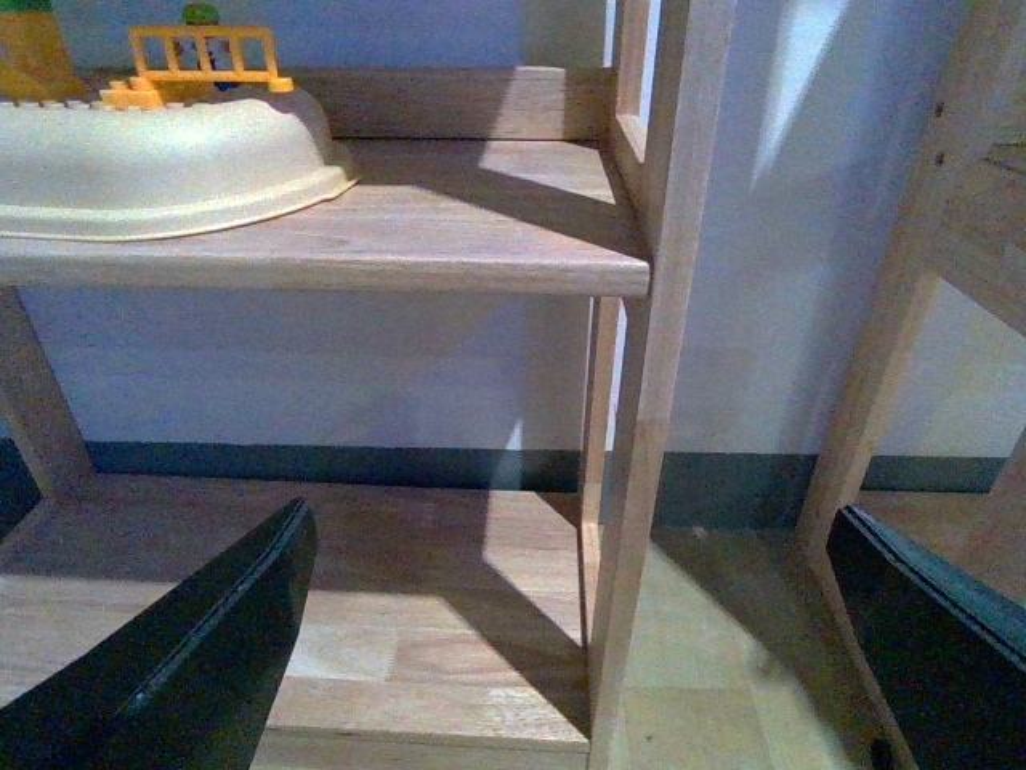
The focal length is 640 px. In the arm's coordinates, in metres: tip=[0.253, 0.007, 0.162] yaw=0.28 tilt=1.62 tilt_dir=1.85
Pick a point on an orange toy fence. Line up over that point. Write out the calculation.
Orange toy fence: at (201, 66)
Where the gripper would land: below the picture
Offset right in the picture: about -0.184 m
Offset up in the picture: about 0.324 m
Picture right, in the arm's axes = (cos(yaw), sin(yaw)) = (cos(0.28), sin(0.28)) = (0.961, 0.276)
Picture up, in the arm's axes = (-sin(yaw), cos(yaw)) = (-0.276, 0.961)
Move = offset right * picture right + offset up * picture up = -0.184 * (0.961, 0.276) + 0.324 * (-0.276, 0.961) = (-0.266, 0.261) m
Goal = tip + move = (0.253, 0.007) + (-0.266, 0.261) = (-0.013, 0.268) m
Distance to move = sqrt((-0.266)^2 + 0.261^2) = 0.373 m
Already lined up (within 0.02 m)? 0.373 >= 0.02, so no
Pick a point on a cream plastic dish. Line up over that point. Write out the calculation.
Cream plastic dish: at (161, 159)
Where the gripper would land: below the picture
Offset right in the picture: about -0.172 m
Offset up in the picture: about 0.235 m
Picture right, in the arm's axes = (cos(yaw), sin(yaw)) = (cos(0.28), sin(0.28)) = (0.961, 0.276)
Picture up, in the arm's axes = (-sin(yaw), cos(yaw)) = (-0.276, 0.961)
Move = offset right * picture right + offset up * picture up = -0.172 * (0.961, 0.276) + 0.235 * (-0.276, 0.961) = (-0.230, 0.178) m
Goal = tip + move = (0.253, 0.007) + (-0.230, 0.178) = (0.023, 0.185) m
Distance to move = sqrt((-0.230)^2 + 0.178^2) = 0.291 m
Already lined up (within 0.02 m)? 0.291 >= 0.02, so no
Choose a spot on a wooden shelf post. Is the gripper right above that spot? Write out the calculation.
Wooden shelf post: at (650, 400)
Where the gripper would land: below the picture
Offset right in the picture: about 0.064 m
Offset up in the picture: about 0.205 m
Picture right, in the arm's axes = (cos(yaw), sin(yaw)) = (cos(0.28), sin(0.28)) = (0.961, 0.276)
Picture up, in the arm's axes = (-sin(yaw), cos(yaw)) = (-0.276, 0.961)
Move = offset right * picture right + offset up * picture up = 0.064 * (0.961, 0.276) + 0.205 * (-0.276, 0.961) = (0.005, 0.215) m
Goal = tip + move = (0.253, 0.007) + (0.005, 0.215) = (0.258, 0.222) m
Distance to move = sqrt(0.005^2 + 0.215^2) = 0.215 m
Lined up (within 0.02 m)? 0.215 >= 0.02, so no
